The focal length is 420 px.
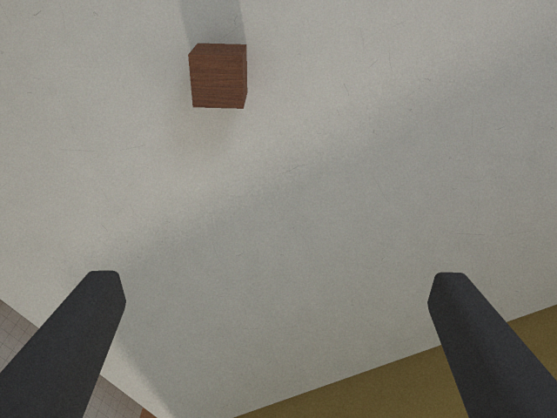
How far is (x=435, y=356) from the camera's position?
0.623 m

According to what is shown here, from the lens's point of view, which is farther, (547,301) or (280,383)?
(280,383)

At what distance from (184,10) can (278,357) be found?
42.3 cm

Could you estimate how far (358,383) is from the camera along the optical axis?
0.660m

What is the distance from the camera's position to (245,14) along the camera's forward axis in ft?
1.085

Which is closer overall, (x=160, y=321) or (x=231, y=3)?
(x=231, y=3)

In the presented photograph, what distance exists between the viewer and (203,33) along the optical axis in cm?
33.9

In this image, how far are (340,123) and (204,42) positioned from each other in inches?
5.28

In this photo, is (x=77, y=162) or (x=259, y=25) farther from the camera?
(x=77, y=162)

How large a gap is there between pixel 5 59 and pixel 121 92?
95 millimetres

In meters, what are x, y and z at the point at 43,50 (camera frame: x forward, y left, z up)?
(0.347, 0.194, 0.131)

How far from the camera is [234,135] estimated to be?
1.266ft

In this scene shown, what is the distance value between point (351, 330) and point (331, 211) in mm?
181

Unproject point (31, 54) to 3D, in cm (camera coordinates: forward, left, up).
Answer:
(34.9, 20.4, 12.8)

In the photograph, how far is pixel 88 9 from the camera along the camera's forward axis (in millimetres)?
330

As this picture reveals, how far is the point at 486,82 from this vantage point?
0.357 meters

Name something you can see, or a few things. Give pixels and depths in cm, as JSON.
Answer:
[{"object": "cube", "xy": [218, 75], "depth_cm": 31.7}]

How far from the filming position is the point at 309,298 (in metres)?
0.496
